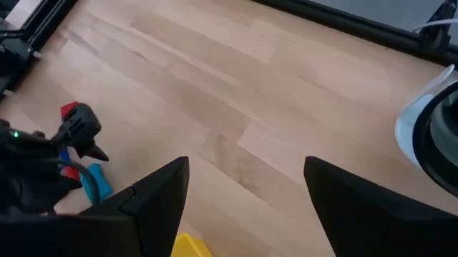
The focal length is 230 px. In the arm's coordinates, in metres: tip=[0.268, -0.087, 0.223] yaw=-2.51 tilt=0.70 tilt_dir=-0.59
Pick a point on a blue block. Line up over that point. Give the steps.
Blue block: pixel (105, 190)
Going straight down, the gripper lands at: (282, 185)
Gap right in the picture: about -0.291 m
Gap up in the picture: about -0.005 m
Picture right, in the arm's axes = (cos(yaw), sin(yaw)) = (cos(-2.51), sin(-2.51)) = (-0.807, -0.590)
Picture up, in the arm's axes = (-sin(yaw), cos(yaw)) = (0.590, -0.807)
Move = gap right * picture right + gap up * picture up = -0.291 * (-0.807, -0.590) + (-0.005) * (0.590, -0.807) = (0.232, 0.176) m
Target = tip + move = (0.268, -0.087) + (0.232, 0.176) = (0.500, 0.089) m
Length of the move = sqrt(0.232^2 + 0.176^2) = 0.291 m
Lined up to begin with (within 0.02 m)? 0.291 >= 0.02, so no
